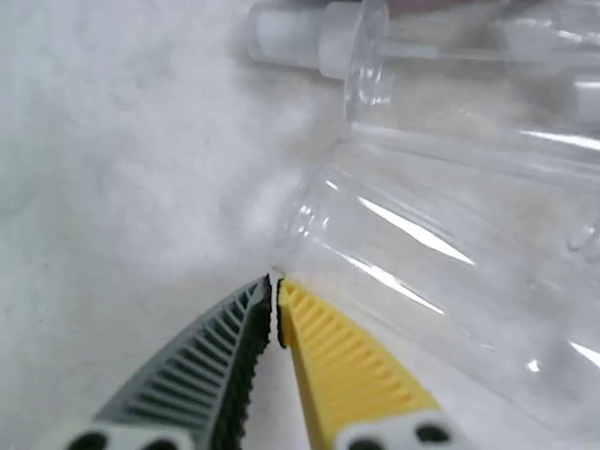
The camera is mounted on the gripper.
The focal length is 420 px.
camera to pixel x=60, y=412 distance pls About 150 millimeters.
Find the real distance, not the image one, between pixel x=499, y=210 and pixel x=114, y=101. About 145 millimeters.
Please give distance of pixel x=172, y=433 from pixel x=60, y=412. About 103 millimeters.
Is the gap between the camera and pixel x=273, y=170 smaller than 60 millimeters? (yes/no) No.
Which of the two, pixel x=499, y=210 or pixel x=28, y=87, is further from the camera? Pixel x=28, y=87.
Given pixel x=172, y=433 and pixel x=114, y=101, return the one closer to the camera. Pixel x=172, y=433.
i need the depth for pixel x=460, y=313 About 136 millimeters.
